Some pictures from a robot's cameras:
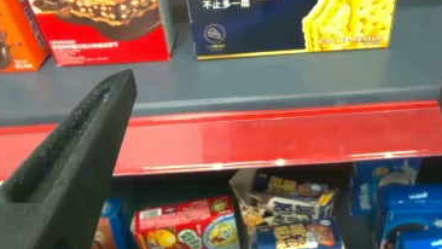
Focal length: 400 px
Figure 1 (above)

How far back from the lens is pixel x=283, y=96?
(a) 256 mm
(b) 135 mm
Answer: (a) 256 mm
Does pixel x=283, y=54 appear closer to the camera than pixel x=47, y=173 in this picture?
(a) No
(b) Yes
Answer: (a) No
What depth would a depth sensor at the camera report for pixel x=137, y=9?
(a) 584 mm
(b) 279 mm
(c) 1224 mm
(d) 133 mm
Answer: (b) 279 mm
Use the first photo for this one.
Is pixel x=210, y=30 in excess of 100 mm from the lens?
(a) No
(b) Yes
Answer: (b) Yes
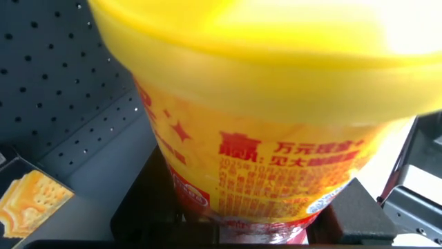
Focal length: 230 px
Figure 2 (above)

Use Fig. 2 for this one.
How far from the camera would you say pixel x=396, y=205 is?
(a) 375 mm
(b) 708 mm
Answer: (a) 375 mm
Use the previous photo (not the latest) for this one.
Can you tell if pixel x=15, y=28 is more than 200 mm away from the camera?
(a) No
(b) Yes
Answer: (b) Yes
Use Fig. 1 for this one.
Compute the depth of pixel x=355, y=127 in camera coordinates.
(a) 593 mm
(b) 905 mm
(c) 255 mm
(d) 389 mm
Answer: (c) 255 mm
